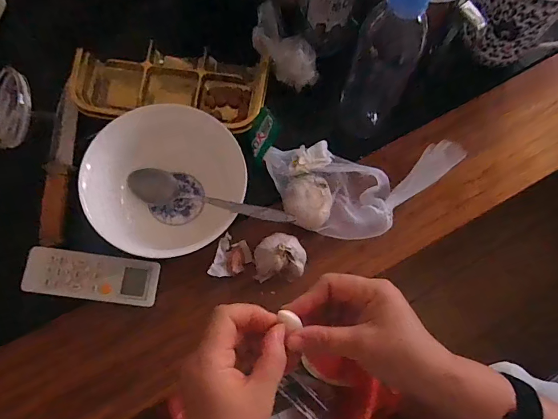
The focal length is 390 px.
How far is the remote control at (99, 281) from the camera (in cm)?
40.1
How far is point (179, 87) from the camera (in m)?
0.438
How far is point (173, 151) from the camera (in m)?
0.381
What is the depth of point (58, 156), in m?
0.424
